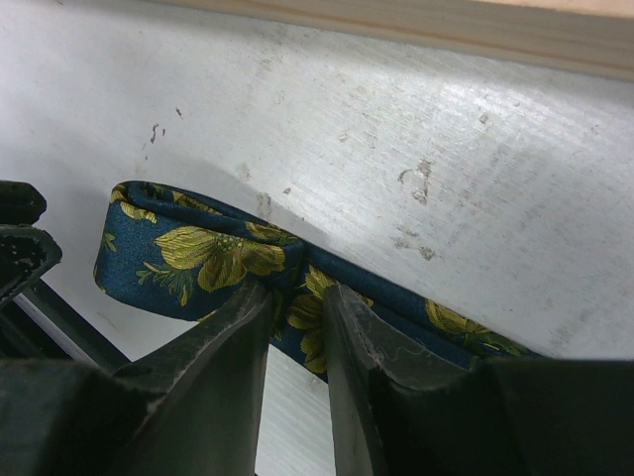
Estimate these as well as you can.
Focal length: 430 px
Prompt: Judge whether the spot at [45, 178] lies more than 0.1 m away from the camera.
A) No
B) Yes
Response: B

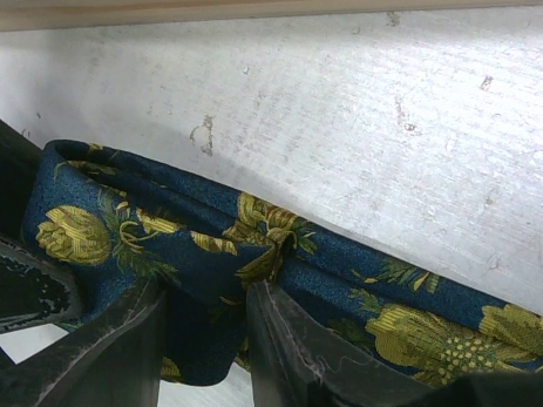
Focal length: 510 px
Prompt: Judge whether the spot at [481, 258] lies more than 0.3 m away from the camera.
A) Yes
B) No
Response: B

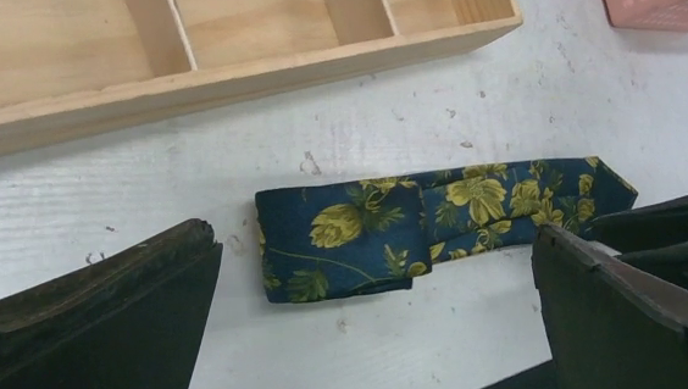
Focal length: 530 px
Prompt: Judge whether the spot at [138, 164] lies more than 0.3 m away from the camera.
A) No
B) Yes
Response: A

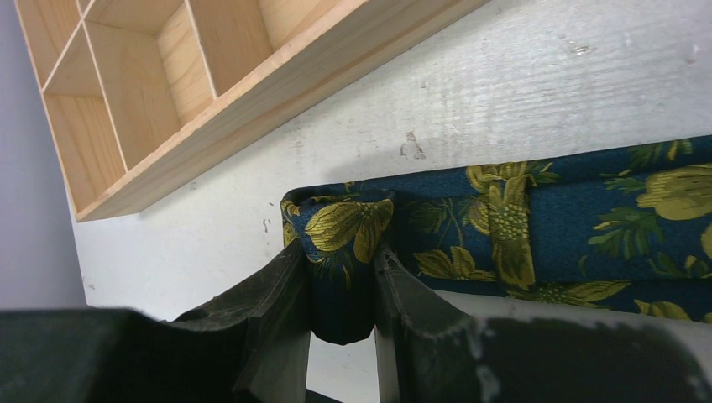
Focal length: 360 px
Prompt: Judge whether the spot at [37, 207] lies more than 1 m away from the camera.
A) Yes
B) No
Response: B

